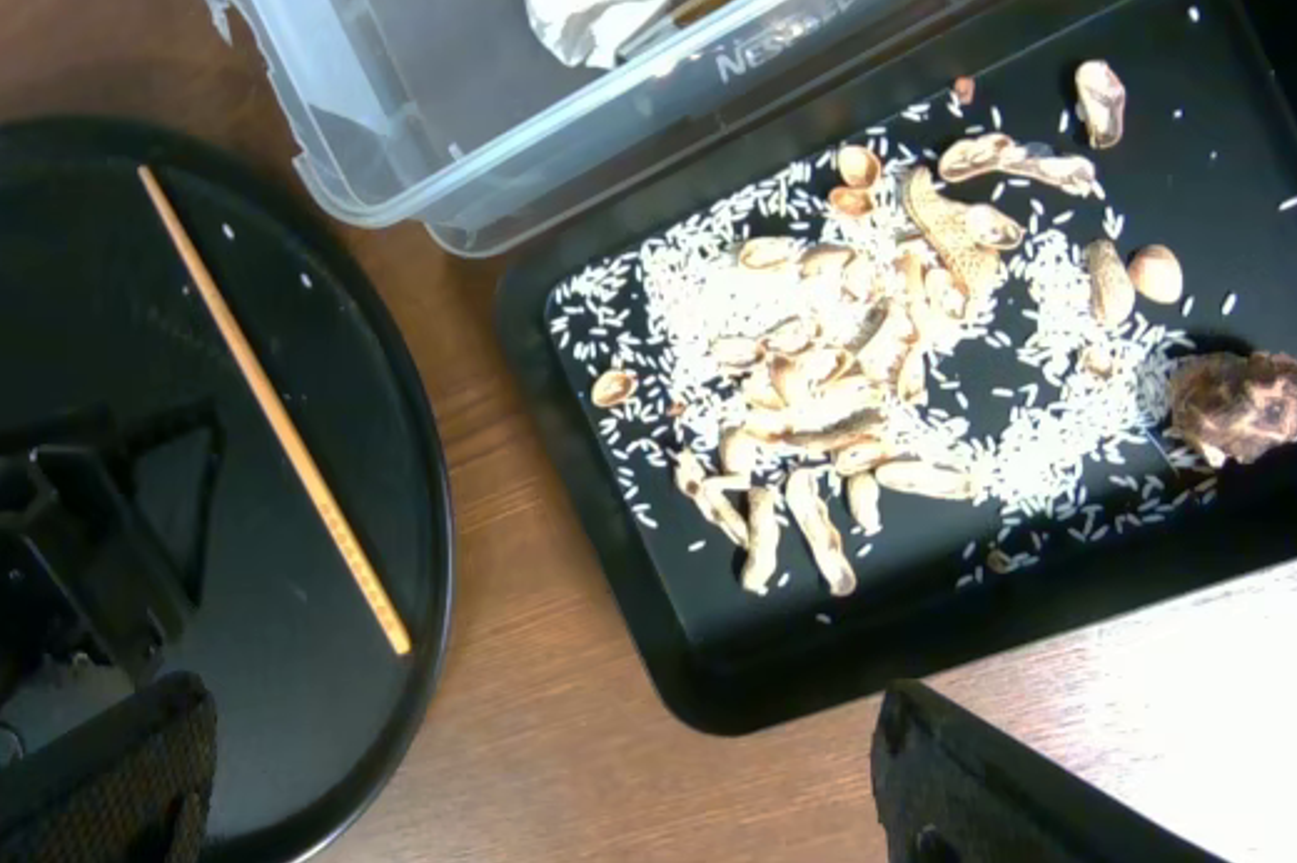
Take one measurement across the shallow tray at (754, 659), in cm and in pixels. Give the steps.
Actual size: about 19.8 cm
Opposite edges: (836, 93), (1075, 625)
Apparent size = sqrt((1075 - 836)^2 + (625 - 93)^2) = 583 px
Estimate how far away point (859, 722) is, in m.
0.31
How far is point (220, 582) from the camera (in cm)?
37.1
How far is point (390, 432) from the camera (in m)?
0.34
